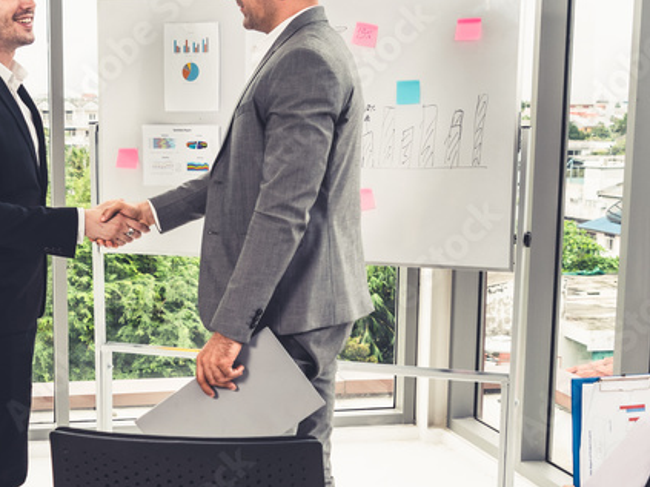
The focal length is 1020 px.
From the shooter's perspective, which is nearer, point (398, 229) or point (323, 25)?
point (323, 25)

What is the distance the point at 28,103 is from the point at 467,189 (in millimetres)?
1681

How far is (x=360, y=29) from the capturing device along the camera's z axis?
12.5 feet

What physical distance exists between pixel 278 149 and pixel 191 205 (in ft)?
2.04

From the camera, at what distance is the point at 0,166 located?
97.4 inches

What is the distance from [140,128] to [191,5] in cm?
50

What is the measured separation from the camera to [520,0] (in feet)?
12.0

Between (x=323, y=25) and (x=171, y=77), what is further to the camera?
(x=171, y=77)

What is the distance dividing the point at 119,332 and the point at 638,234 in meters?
2.24

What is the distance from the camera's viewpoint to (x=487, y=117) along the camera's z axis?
12.2ft

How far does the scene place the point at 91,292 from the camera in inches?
182

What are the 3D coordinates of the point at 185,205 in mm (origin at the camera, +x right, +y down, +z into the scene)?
(-383, -104, 2792)

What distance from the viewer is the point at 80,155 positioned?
4.49 m

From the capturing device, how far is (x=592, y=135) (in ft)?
12.6

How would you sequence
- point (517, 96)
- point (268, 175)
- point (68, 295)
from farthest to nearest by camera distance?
point (68, 295), point (517, 96), point (268, 175)

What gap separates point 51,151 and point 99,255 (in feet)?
2.39

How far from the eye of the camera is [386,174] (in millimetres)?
3835

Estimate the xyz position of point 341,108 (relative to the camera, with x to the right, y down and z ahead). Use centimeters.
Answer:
(3, -30, 232)

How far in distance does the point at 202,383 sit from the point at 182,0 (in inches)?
84.1

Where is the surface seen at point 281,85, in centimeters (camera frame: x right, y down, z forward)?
(-10, -34, 227)

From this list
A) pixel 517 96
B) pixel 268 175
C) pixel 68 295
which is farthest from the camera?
pixel 68 295

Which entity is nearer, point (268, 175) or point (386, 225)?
point (268, 175)

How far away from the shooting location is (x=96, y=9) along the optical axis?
13.4ft
